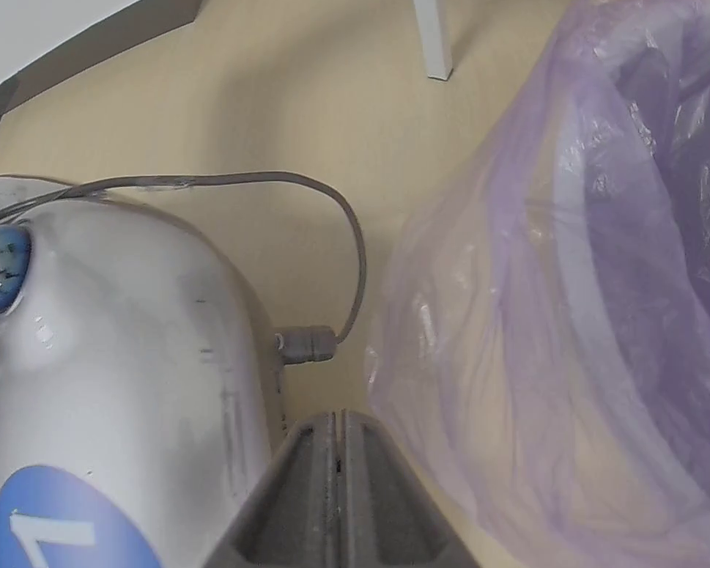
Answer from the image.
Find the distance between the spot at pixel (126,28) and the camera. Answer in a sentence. The depth is 589 mm.
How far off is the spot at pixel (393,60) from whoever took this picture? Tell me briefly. Roughly 439 mm.
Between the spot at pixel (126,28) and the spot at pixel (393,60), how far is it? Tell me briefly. Around 594 mm.
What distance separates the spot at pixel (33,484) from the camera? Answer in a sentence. The spot at pixel (33,484) sits about 109 mm away.
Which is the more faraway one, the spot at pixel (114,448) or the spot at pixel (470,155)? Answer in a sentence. The more distant is the spot at pixel (470,155).
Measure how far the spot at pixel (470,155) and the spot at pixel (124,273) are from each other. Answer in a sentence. It's about 350 mm.
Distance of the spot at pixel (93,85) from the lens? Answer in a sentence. I'd estimate 643 mm.
